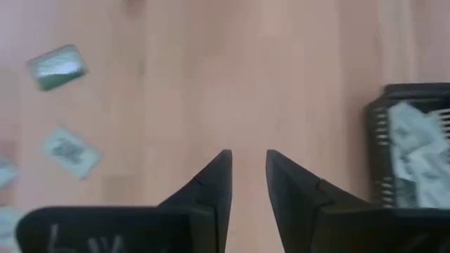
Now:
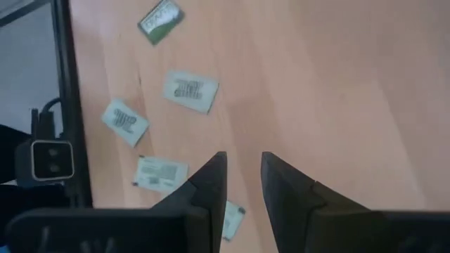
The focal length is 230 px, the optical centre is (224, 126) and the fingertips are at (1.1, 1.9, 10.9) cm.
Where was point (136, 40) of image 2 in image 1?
[23, 77]
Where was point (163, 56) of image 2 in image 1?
[51, 106]
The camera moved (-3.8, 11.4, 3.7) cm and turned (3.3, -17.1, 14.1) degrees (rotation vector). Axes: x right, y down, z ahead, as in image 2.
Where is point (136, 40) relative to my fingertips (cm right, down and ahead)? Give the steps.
In image 1: (23, 77)
Lens distortion: small
Without the rotation = (23, 77) rotated by (-3.3, 17.1, -14.1) degrees = (118, 132)
Disparity in y = 132 - 40 = 92 px
Pixels from centre = 132 - 126 = 6 px
Depth = (focal length × move down - pixels from centre × move ahead) / disparity = (230 × 11.4 - 6 × 3.7) / 92 = (2622 - 22.2) / 92 = 2599.8 / 92 = 28.3 cm
Right of the camera = (x - centre x) × depth / focal length = (136 - 224) × 28.3 / 230 = -10.8 cm
Down from the camera = (y - centre y) × depth / focal length = (40 - 126) × 28.3 / 230 = -10.6 cm
Offset = (right, down, depth) - fingertips = (-10.8, -10.6, 28.3) - (1.1, 1.9, 10.9) = (-11.9, -12.5, 17.4) cm
Would the fingertips close on that exact spot? no
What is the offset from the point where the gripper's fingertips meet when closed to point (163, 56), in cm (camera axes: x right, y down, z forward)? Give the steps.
In image 1: (51, 106)
Lens distortion: small
Without the rotation = (51, 106) rotated by (-3.3, 17.1, -14.1) degrees = (142, 150)
Disparity in y = 150 - 56 = 94 px
Pixels from centre = 150 - 126 = 24 px
Depth = (focal length × move down - pixels from centre × move ahead) / disparity = (230 × 11.4 - 24 × 3.7) / 94 = (2622 - 88.8) / 94 = 2533.2 / 94 = 26.9 cm
Right of the camera = (x - centre x) × depth / focal length = (163 - 224) × 26.9 / 230 = -7.1 cm
Down from the camera = (y - centre y) × depth / focal length = (56 - 126) × 26.9 / 230 = -8.2 cm
Offset = (right, down, depth) - fingertips = (-7.1, -8.2, 26.9) - (1.1, 1.9, 10.9) = (-8.2, -10.1, 16.0) cm
Would the fingertips close on that exact spot? no
